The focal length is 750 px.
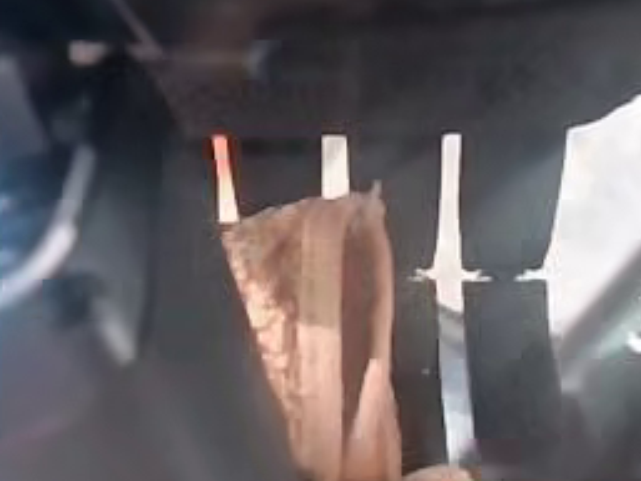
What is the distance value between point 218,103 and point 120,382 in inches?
1.02

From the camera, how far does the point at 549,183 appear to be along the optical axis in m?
0.112

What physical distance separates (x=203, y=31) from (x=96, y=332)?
0.078ft

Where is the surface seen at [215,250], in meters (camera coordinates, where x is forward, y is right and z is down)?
(0.065, -0.009, 0.001)

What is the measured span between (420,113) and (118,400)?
37 mm

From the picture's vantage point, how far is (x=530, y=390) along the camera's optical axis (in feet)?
0.375

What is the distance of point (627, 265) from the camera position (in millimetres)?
205

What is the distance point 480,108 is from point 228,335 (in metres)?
0.030

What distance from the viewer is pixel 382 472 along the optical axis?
91 mm

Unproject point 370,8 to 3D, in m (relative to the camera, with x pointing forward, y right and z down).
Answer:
(0.057, 0.004, -0.017)

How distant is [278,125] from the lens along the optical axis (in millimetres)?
69

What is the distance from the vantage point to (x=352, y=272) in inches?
3.58

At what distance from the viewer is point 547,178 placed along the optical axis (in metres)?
0.110

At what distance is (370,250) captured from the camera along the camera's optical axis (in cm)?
9.3

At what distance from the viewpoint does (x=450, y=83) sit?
0.214ft

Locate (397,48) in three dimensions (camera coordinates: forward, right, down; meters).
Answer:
(0.061, 0.006, -0.015)
